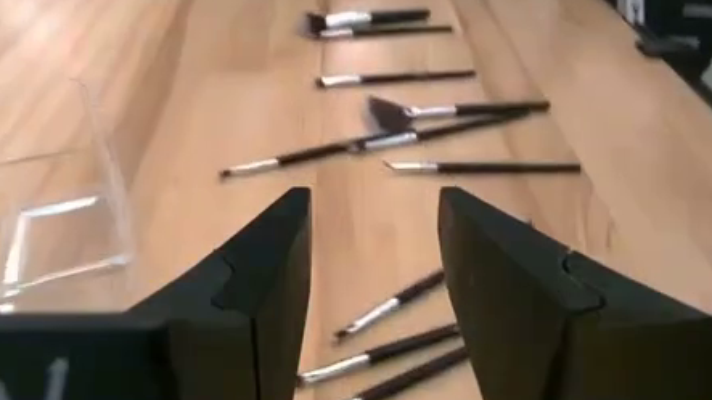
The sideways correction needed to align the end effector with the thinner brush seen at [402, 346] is 2.3 cm right.
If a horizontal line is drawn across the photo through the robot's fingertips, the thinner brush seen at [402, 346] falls below it.
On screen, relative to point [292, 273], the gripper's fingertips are higher.
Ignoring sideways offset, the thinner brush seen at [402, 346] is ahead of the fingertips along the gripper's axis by 9.8 cm.
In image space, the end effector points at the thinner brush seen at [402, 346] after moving down.
